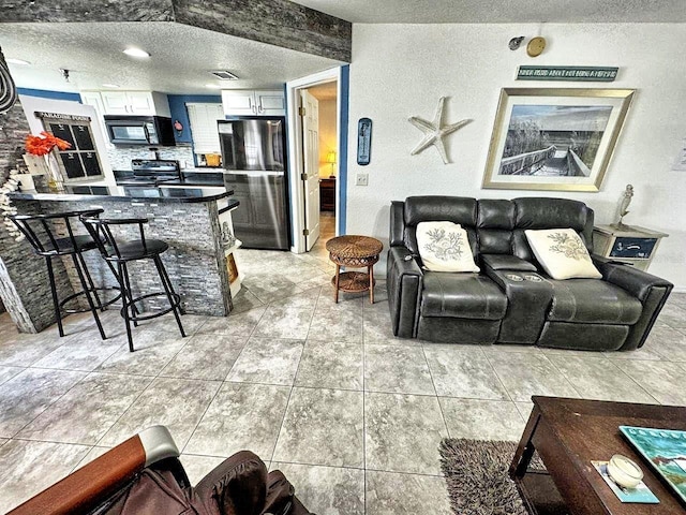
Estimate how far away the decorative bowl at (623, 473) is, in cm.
85.4
